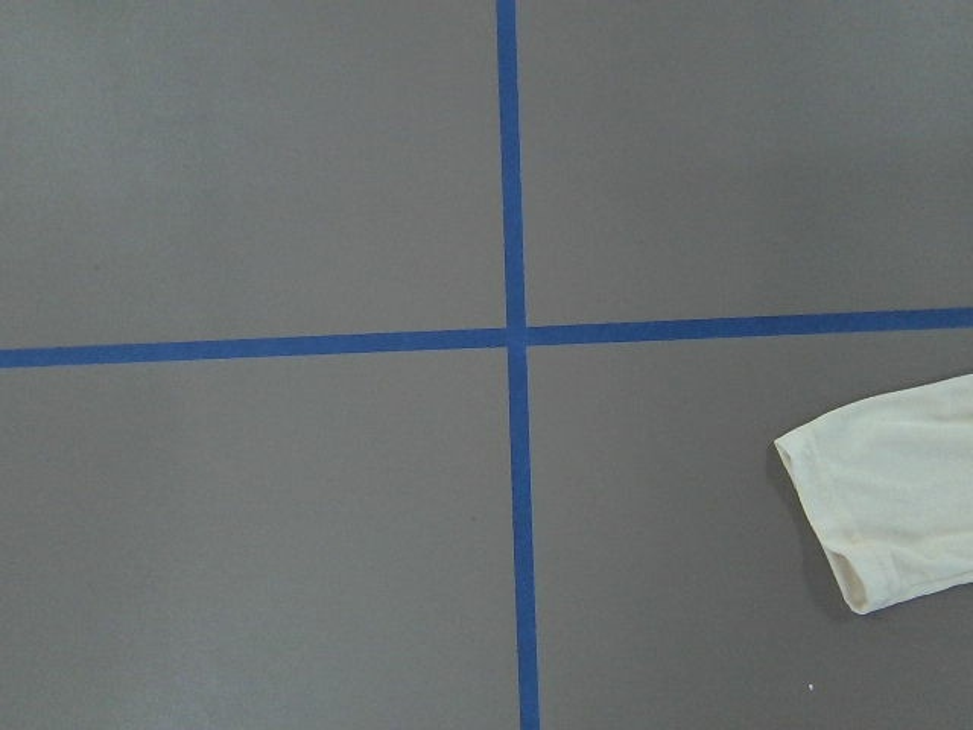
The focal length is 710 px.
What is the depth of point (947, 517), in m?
0.34
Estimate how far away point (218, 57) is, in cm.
37.8
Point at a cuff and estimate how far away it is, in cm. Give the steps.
Pixel: (839, 508)
Endpoints: (793, 431), (881, 607)
Size in pixels = √((881 - 793)² + (607 - 431)²) = 197 px
Physical size ≈ 9.1 cm
Distance = focal length × physical size / size in pixels = 710 × 9.1 / 197 = 32.8 cm
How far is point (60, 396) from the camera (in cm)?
38.0
